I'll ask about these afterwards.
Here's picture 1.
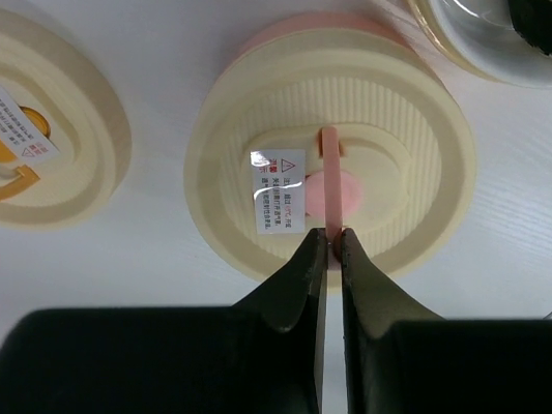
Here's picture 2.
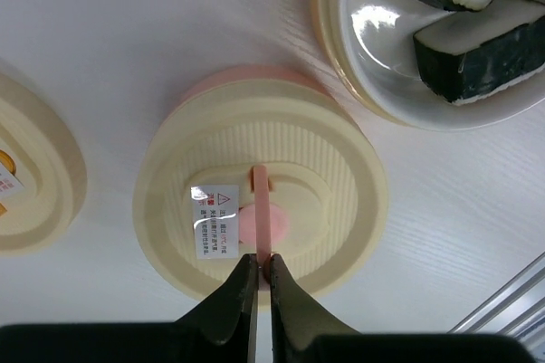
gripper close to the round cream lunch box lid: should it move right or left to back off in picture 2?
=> right
